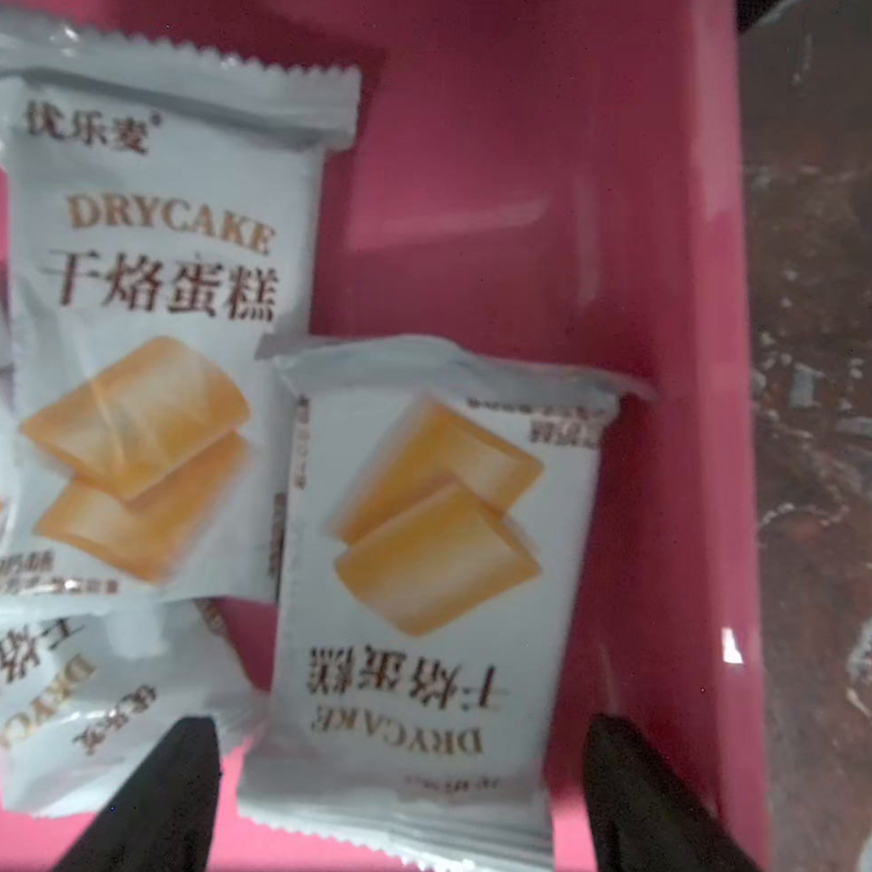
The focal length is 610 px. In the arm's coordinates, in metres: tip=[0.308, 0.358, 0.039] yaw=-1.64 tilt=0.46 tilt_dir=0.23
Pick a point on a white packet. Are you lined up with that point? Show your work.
White packet: pixel (427, 582)
Going straight down, the gripper lands at: (401, 748)
Error right in the image: about 0.005 m
Error up in the image: about 0.027 m
Image right, in the arm's axes = (cos(yaw), sin(yaw)) = (cos(-1.64), sin(-1.64)) = (-0.069, -0.998)
Image up, in the arm's axes = (-sin(yaw), cos(yaw)) = (0.998, -0.069)
Move = error right * image right + error up * image up = 0.005 * (-0.069, -0.998) + 0.027 * (0.998, -0.069) = (0.027, -0.007) m
Goal = tip + move = (0.308, 0.358) + (0.027, -0.007) = (0.335, 0.351) m
Distance to move = sqrt(0.027^2 + (-0.007)^2) = 0.028 m
Lined up (within 0.02 m)? 0.028 >= 0.02, so no
